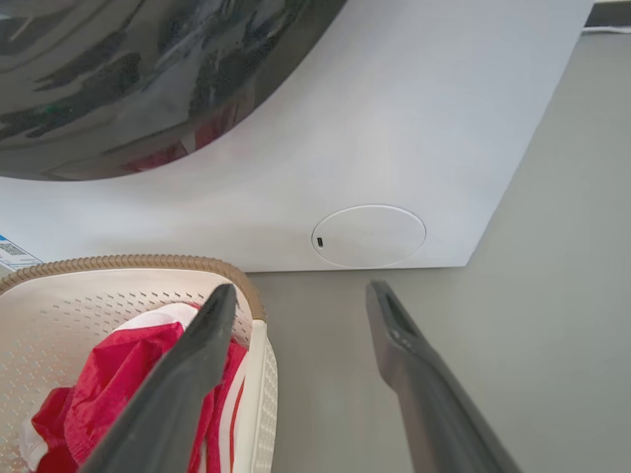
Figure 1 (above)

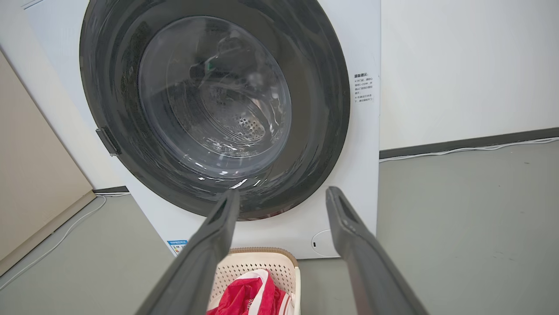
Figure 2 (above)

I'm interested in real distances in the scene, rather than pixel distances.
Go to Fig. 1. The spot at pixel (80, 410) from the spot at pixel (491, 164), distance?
In the real scene, the spot at pixel (80, 410) and the spot at pixel (491, 164) are separated by 36.9 centimetres, point to point.
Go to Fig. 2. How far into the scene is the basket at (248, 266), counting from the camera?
The distance from the camera to the basket at (248, 266) is 50.2 centimetres.
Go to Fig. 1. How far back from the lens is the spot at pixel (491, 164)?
The camera sees the spot at pixel (491, 164) at a depth of 23.2 centimetres.
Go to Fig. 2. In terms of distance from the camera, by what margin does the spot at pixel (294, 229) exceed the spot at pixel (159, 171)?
The extra depth of the spot at pixel (294, 229) over the spot at pixel (159, 171) is 8.1 centimetres.
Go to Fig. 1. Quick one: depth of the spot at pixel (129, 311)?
Looking through the camera, the spot at pixel (129, 311) is about 31.2 centimetres away.
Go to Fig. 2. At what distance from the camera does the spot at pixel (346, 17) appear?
From the look of it, the spot at pixel (346, 17) is 29.9 centimetres from the camera.
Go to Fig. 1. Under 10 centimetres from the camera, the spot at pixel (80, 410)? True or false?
False.
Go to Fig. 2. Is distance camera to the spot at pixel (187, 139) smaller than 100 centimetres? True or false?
True.
